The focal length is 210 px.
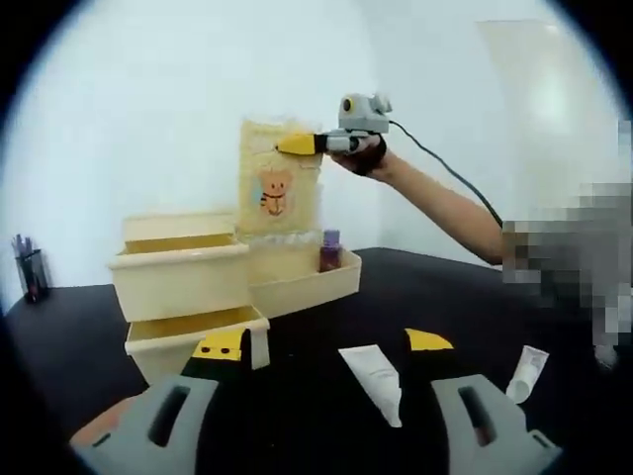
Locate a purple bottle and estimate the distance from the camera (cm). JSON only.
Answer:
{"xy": [329, 250], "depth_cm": 35.1}

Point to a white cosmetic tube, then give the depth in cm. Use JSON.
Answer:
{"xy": [373, 382], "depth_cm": 13.9}

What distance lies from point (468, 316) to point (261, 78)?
26.42 inches

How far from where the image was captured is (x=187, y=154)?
0.351 m

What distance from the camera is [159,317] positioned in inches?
5.10

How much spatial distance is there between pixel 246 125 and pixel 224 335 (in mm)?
244

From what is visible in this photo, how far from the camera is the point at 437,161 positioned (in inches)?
22.55

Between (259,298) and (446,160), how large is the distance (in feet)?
2.114

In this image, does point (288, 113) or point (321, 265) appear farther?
point (288, 113)

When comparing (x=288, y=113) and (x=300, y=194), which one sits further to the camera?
(x=288, y=113)

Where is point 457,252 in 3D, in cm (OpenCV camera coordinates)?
(42.6, 4.8, 55.6)

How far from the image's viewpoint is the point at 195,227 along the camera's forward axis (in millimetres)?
193

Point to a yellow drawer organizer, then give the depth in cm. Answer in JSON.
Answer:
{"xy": [184, 282], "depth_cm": 14.1}

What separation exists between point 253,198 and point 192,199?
0.203m

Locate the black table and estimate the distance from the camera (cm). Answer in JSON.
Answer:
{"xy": [465, 297], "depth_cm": 31.3}

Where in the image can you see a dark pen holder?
[30, 269]

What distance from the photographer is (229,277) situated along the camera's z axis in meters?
0.166

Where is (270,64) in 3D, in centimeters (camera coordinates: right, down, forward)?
(-13.7, -46.7, 41.3)

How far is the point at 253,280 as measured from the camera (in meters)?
0.312

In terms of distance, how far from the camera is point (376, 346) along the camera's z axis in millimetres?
206

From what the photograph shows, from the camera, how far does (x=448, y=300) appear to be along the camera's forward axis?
0.308 m

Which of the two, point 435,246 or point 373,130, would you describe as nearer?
point 373,130
